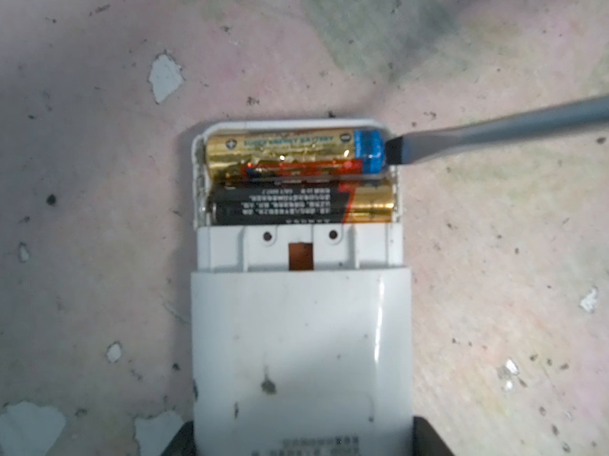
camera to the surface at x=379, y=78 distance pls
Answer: 10.4 centimeters.
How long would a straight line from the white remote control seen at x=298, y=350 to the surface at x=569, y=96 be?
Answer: 10.6 centimeters.
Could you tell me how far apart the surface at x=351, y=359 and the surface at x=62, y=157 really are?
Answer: 9.4 centimeters.
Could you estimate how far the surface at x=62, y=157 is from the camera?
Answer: 9.9 centimeters.
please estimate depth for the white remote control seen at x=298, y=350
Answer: 8.2 centimeters.
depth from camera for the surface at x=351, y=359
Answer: 8.3 centimeters.
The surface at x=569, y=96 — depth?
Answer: 10.7 centimeters.
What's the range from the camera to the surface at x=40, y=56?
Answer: 10.0 centimeters.
